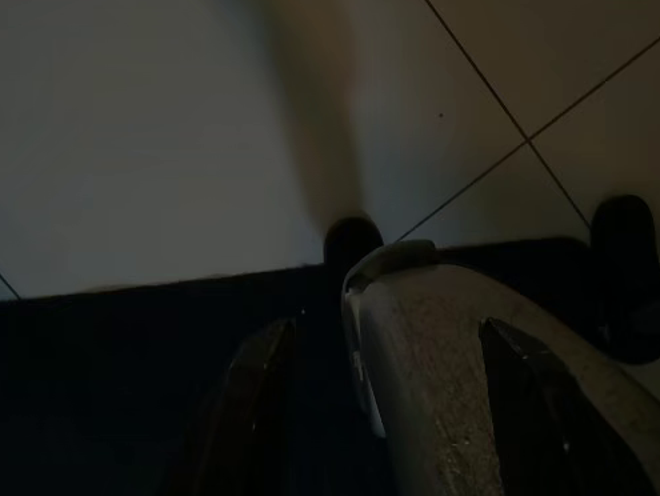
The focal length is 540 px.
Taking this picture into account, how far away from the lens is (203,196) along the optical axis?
0.586 metres

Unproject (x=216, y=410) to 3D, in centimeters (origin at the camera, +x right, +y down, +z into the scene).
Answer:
(-1.7, 2.4, 7.8)

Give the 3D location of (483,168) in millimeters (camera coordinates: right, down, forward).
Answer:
(166, -86, 577)

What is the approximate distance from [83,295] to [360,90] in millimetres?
376

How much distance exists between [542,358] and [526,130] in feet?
1.736

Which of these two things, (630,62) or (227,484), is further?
(630,62)

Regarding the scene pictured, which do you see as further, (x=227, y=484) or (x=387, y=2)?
(x=387, y=2)

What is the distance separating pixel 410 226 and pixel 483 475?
1.604 ft

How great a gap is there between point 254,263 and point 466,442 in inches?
19.57

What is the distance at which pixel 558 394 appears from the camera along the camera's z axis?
0.257ft

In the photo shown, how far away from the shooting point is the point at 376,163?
0.578 m

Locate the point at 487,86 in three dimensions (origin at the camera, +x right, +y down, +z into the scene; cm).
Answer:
(16.6, -17.0, 56.3)

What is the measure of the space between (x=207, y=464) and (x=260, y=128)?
20.94 inches

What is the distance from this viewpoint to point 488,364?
0.107 metres

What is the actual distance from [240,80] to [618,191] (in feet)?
1.390

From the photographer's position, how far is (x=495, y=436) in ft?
0.336

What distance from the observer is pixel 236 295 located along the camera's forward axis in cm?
57.7

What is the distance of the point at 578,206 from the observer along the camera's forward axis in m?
0.579

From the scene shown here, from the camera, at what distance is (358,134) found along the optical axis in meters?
0.573

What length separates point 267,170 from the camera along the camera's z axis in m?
0.580

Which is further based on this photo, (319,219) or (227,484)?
(319,219)
